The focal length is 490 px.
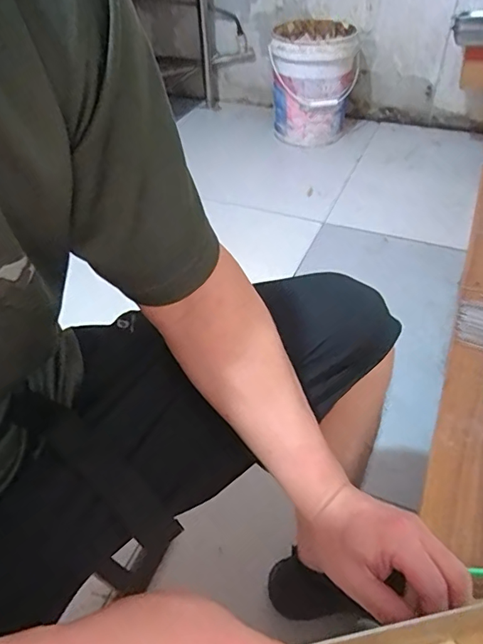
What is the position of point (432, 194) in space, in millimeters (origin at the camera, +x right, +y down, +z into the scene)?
(599, -400, 1536)

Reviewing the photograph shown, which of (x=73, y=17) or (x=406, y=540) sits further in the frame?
(x=406, y=540)

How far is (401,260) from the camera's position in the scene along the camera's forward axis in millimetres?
1358

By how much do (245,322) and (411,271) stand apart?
3.414ft

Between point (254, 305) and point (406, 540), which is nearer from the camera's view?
point (406, 540)

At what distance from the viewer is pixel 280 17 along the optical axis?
1802mm

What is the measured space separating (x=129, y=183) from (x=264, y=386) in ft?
0.627

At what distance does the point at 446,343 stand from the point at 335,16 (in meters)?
1.266

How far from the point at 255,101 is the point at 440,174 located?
81.9 cm

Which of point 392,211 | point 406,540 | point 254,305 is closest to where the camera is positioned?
point 406,540

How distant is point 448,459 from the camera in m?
0.574

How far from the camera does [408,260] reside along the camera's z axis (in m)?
1.362

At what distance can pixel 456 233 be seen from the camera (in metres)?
1.398

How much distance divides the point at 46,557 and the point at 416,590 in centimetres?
27.5

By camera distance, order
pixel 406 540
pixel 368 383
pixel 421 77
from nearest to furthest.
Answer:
pixel 406 540 → pixel 368 383 → pixel 421 77

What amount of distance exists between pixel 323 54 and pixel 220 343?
59.30 inches

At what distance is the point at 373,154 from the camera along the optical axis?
168.4 centimetres

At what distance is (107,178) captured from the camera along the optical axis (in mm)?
295

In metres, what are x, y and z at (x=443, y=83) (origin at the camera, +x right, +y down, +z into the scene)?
(0.708, -0.833, 1.715)

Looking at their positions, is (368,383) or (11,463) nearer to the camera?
(11,463)

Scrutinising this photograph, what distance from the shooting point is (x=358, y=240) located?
4.759 feet

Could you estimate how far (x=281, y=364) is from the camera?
0.419m

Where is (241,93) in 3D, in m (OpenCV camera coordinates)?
(-0.001, -0.927, 1.992)
